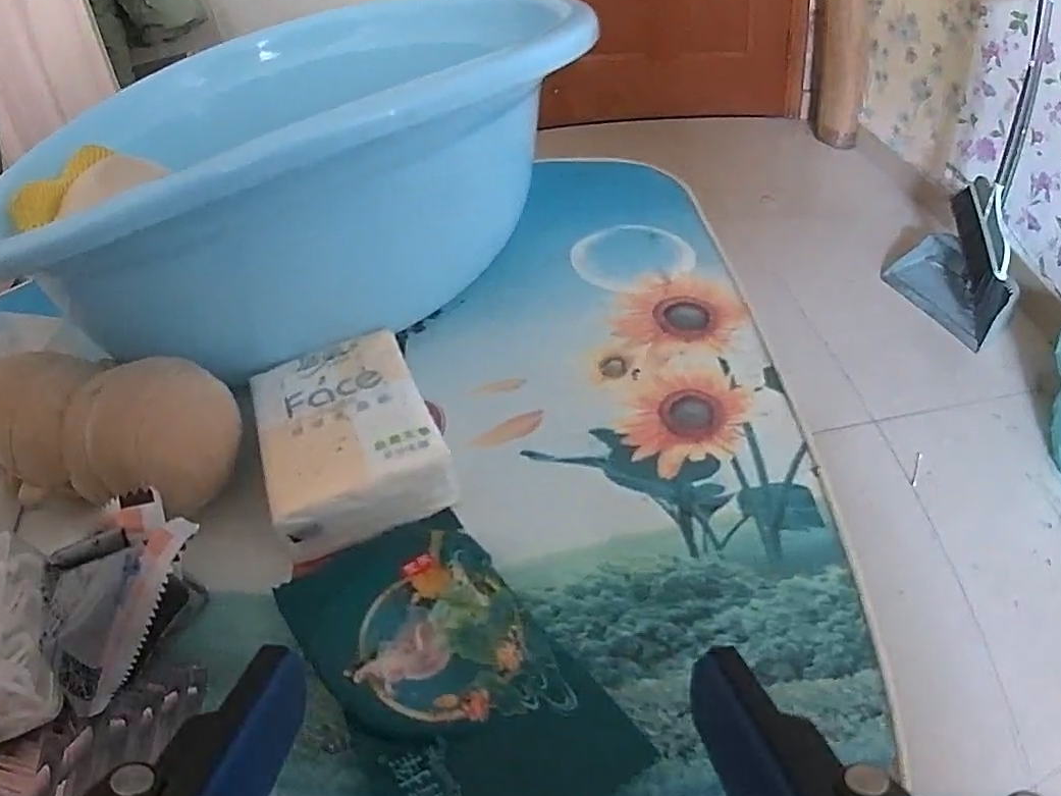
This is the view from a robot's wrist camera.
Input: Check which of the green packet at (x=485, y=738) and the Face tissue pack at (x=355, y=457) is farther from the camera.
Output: The Face tissue pack
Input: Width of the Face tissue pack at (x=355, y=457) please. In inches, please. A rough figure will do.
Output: Roughly 2 inches
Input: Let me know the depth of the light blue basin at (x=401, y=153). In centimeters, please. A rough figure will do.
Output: Roughly 14 centimeters
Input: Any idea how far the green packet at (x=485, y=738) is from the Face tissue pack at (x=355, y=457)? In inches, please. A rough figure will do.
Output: Roughly 3 inches
